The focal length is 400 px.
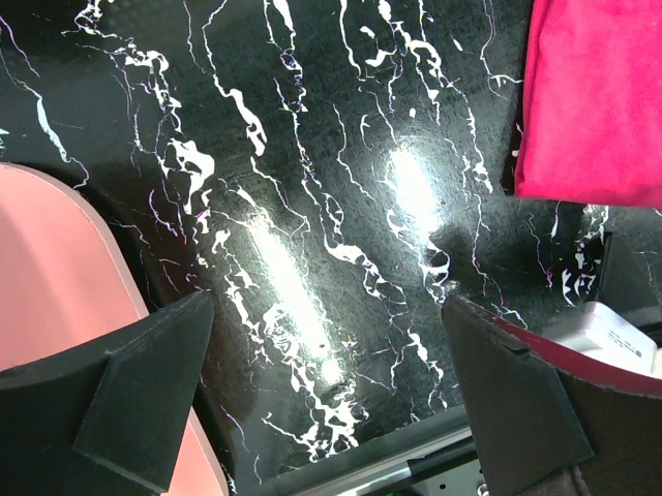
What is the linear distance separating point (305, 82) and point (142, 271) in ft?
0.659

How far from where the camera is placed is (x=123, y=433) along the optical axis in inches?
3.41

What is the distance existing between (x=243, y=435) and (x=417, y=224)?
0.247 metres

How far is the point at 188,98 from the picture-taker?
30.4 centimetres

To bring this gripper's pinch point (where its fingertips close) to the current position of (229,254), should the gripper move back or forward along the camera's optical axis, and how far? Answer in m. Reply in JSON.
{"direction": "forward", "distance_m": 0.182}

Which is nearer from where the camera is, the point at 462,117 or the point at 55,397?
the point at 55,397

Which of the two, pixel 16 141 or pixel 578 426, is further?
pixel 16 141

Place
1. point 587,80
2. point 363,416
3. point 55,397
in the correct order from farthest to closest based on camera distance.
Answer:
point 363,416 → point 587,80 → point 55,397

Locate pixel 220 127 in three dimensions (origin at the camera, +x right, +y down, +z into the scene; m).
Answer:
(-0.086, -0.096, 0.309)

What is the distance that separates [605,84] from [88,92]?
1.261 ft

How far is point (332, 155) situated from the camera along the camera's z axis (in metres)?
0.317

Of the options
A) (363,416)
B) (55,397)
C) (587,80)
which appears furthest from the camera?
(363,416)

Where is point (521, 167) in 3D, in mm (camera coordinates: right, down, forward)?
(147, -65, 311)

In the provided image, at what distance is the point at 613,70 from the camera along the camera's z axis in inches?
11.51

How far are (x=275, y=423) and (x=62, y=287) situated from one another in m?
0.210

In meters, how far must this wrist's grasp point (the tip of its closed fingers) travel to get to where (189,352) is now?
0.050

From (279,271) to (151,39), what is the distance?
19.9cm

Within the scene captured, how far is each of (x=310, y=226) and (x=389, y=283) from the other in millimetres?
82

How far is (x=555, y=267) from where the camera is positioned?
13.59 inches

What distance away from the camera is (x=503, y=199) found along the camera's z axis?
33.1 centimetres

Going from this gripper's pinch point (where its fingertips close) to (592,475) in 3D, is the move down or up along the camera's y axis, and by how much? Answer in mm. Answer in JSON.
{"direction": "down", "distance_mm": 19}

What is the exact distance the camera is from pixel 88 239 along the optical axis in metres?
0.295

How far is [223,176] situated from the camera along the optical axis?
31.7 cm

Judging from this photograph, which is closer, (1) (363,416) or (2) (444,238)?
(2) (444,238)

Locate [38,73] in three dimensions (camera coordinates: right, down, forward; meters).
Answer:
(-0.218, -0.132, 0.296)

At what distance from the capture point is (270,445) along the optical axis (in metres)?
0.371

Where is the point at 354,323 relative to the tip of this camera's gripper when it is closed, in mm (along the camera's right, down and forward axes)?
(21, 43, 200)
